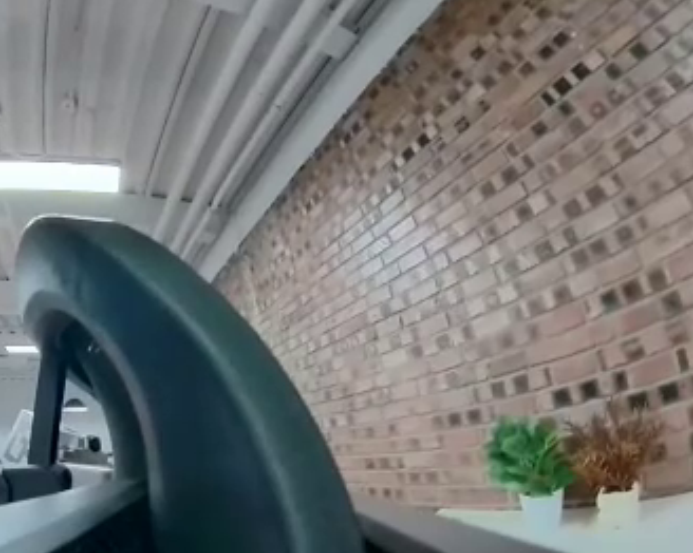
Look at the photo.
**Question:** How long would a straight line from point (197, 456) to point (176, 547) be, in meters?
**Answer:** 0.030 meters.

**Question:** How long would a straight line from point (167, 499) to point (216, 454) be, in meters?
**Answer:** 0.022 meters.

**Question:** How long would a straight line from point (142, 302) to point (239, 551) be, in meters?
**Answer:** 0.063 meters.

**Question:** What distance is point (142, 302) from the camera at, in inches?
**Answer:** 2.5 inches.

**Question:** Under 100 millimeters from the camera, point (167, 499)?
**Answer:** Yes.

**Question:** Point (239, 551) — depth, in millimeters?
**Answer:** 53 millimeters.

